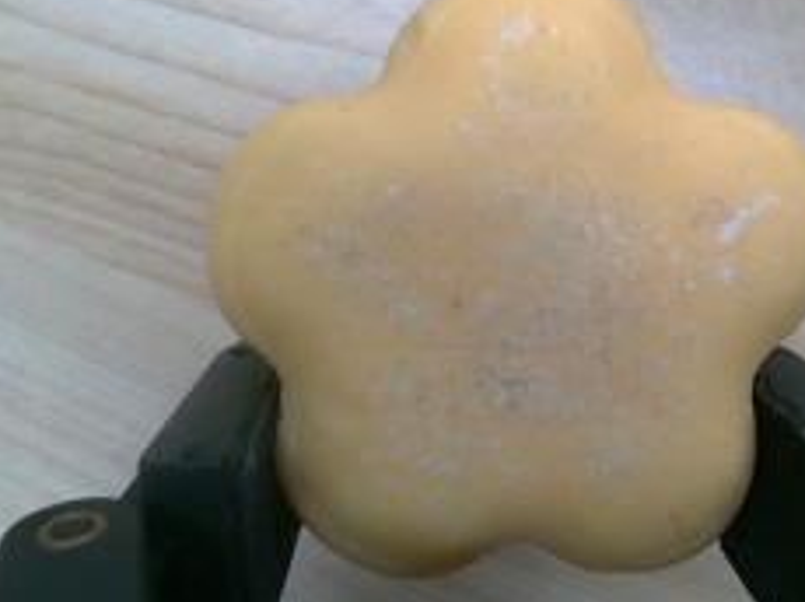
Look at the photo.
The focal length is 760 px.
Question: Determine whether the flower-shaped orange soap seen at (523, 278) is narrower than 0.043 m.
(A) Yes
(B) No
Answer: B

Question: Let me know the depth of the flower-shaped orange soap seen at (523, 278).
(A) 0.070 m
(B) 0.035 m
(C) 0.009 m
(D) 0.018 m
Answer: A

